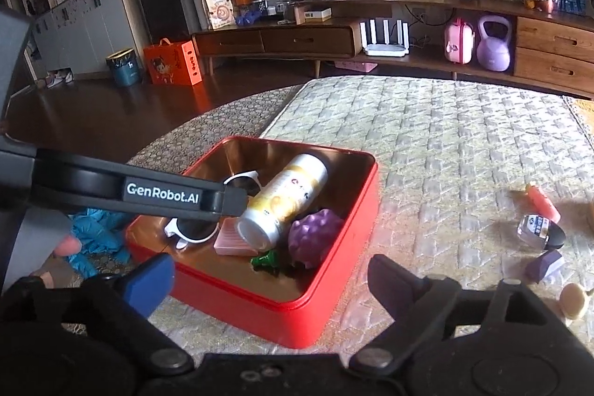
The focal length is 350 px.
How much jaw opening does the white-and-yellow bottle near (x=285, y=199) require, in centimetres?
Roughly 3.9 centimetres.

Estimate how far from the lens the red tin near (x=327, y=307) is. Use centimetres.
Roughly 24.2 centimetres.

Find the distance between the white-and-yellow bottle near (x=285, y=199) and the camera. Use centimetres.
Roughly 30.8 centimetres.

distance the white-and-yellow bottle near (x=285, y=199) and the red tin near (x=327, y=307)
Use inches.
Roughly 4.1 inches.

